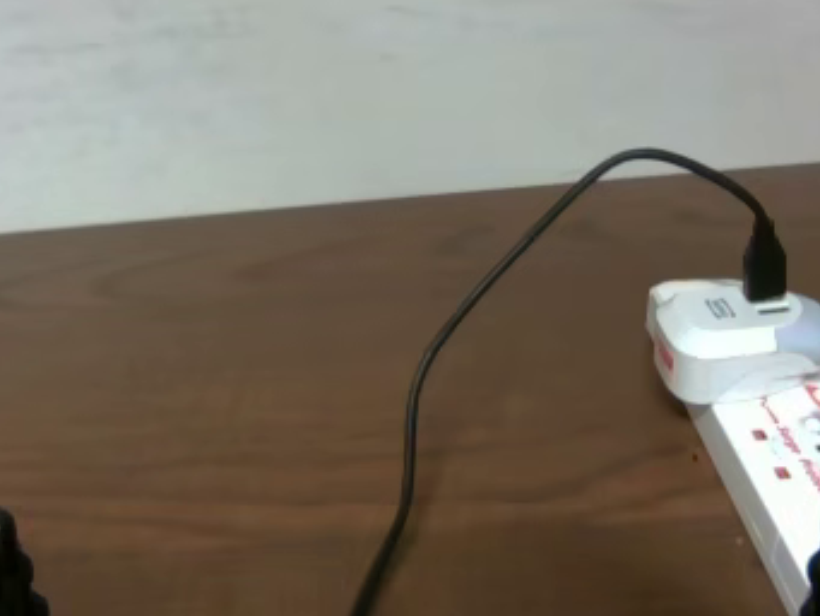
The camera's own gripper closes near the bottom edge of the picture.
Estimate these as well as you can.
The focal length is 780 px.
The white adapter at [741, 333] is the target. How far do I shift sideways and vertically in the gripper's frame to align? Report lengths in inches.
5 to the right, 3 down
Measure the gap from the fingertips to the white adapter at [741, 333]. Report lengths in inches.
11
